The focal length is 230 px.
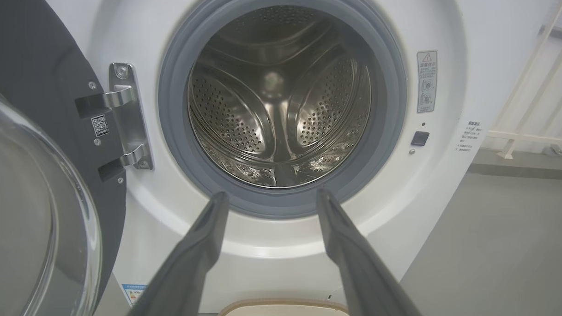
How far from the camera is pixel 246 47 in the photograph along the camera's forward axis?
59.8 centimetres

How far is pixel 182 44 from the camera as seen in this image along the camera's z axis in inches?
10.29

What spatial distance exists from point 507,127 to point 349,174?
5.253ft

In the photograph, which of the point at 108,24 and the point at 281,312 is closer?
the point at 108,24

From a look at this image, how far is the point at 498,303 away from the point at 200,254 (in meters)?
0.906

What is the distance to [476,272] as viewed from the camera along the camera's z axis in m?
0.684

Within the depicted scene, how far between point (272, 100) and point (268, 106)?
0.020 m

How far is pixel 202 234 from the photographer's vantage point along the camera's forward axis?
78mm

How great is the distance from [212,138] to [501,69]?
64.4cm

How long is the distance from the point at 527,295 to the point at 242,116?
1.005 m

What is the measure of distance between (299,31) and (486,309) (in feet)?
2.930

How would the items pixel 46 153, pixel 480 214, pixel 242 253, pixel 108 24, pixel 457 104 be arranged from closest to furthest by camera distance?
pixel 46 153 → pixel 108 24 → pixel 457 104 → pixel 242 253 → pixel 480 214

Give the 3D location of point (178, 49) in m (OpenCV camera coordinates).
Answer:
(-0.118, -0.124, 0.262)

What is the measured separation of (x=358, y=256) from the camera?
6.8 centimetres

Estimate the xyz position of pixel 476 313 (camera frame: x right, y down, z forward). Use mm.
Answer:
(527, 416, 560)

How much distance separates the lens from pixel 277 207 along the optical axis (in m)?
0.387

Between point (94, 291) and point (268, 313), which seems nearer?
point (94, 291)

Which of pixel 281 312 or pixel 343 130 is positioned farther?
pixel 343 130

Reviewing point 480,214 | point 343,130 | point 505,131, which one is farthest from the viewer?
point 505,131

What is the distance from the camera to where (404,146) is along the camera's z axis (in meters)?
0.352

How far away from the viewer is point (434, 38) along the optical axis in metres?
0.283

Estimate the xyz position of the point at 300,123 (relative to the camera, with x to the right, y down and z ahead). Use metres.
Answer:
(0.058, -0.104, 0.701)

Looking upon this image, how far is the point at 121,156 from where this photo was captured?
0.879 ft
